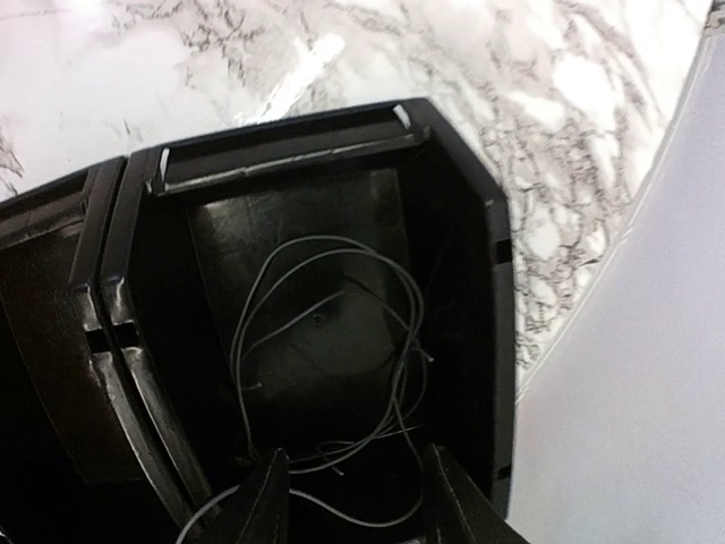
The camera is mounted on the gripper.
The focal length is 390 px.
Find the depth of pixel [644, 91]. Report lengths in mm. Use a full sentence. Pixel [644, 91] lies at roughly 196 mm from the camera.
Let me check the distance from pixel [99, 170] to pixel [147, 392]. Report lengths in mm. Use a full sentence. Pixel [99, 170] and pixel [147, 392] sit about 83 mm from each other.
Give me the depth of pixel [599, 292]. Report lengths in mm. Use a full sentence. The photo places pixel [599, 292] at a depth of 218 mm.
